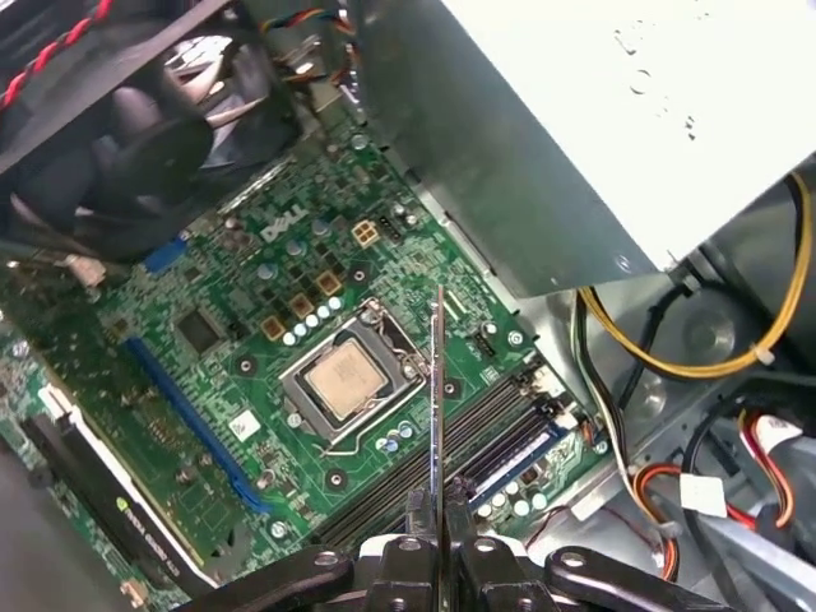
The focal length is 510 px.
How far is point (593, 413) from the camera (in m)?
0.266
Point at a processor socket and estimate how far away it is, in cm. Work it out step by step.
Position in the image: (344, 380)
Endpoints: (304, 421), (404, 335)
Apparent size = √((404 − 304)² + (421 − 335)²) = 132 px
Real size ≈ 6.8 cm
Depth = focal length × real size / apparent size = 510 × 6.8 / 132 = 26.3 cm
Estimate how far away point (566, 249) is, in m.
0.167
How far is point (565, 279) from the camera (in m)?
0.188
